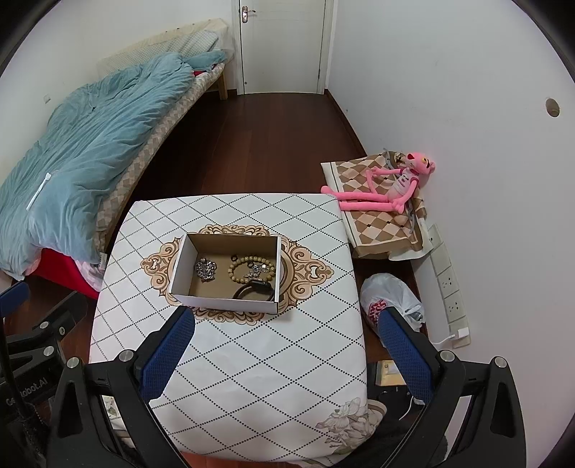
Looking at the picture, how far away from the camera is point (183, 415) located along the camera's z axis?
269mm

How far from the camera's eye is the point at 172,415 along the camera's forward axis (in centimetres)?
26.5

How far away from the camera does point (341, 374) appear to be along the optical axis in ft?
1.064

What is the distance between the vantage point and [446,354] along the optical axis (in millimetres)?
63

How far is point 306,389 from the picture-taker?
0.312 meters

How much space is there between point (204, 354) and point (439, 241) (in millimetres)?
780

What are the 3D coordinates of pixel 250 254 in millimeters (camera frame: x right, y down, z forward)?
(-70, 19, 436)

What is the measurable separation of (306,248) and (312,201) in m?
0.135

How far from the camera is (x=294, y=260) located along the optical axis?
44.2 centimetres

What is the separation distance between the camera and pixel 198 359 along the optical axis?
33.0 centimetres

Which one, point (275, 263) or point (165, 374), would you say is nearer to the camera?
point (165, 374)

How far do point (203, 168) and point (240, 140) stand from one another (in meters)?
0.363

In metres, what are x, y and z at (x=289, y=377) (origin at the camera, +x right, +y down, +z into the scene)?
(0.005, 0.221, 0.322)

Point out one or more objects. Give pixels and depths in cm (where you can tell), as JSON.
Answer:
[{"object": "blue duvet", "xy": [83, 144]}, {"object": "black band", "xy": [253, 289]}, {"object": "white plastic bag", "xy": [392, 299], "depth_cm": 70.0}, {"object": "small dark ring", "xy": [234, 257]}, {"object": "patterned table", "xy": [259, 360], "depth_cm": 33.7}, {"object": "open cardboard box", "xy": [180, 265], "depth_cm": 36.0}]

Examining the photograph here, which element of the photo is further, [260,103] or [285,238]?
[260,103]

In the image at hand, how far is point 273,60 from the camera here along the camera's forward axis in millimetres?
1641

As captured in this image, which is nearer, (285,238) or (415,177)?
(285,238)

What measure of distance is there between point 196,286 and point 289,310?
0.604 feet
